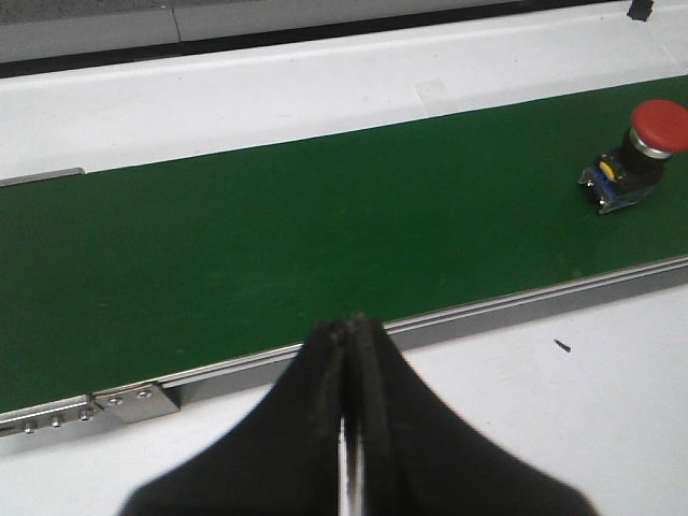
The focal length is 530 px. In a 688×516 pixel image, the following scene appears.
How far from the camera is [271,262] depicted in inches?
12.99

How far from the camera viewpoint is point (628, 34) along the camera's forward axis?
563 millimetres

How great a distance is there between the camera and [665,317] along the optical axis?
1.321ft

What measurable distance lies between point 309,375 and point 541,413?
323mm

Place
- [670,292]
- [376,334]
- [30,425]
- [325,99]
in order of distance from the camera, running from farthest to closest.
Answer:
[325,99] > [670,292] > [30,425] > [376,334]

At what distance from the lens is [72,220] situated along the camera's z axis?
1.100 ft

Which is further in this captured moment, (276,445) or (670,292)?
(670,292)

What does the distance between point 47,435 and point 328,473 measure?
33.9 centimetres

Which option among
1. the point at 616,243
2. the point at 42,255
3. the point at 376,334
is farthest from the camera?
the point at 616,243

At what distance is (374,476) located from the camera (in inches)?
2.68

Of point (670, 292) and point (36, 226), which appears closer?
point (36, 226)

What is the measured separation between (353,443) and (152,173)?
0.300m

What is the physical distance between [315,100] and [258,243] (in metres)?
0.202

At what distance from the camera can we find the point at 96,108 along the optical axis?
0.466 metres

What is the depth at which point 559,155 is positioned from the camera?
0.386m

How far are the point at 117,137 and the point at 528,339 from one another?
0.371m

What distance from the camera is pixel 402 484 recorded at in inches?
2.46

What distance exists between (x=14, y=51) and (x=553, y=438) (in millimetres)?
533

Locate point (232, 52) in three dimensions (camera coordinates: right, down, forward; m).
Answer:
(-0.108, -0.176, 0.512)

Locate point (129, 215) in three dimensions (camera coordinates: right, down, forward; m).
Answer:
(-0.138, -0.012, 0.340)

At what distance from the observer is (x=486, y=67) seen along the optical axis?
0.525 m

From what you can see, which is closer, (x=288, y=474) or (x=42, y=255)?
(x=288, y=474)

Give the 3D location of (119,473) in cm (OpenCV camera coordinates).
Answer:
(-13.9, 14.8, 32.9)
